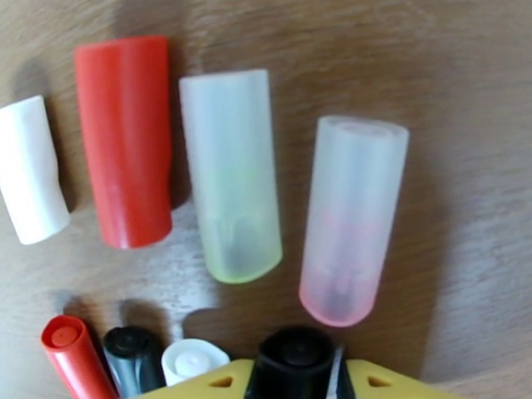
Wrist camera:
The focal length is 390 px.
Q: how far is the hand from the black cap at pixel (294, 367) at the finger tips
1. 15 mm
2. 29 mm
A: 1. 15 mm
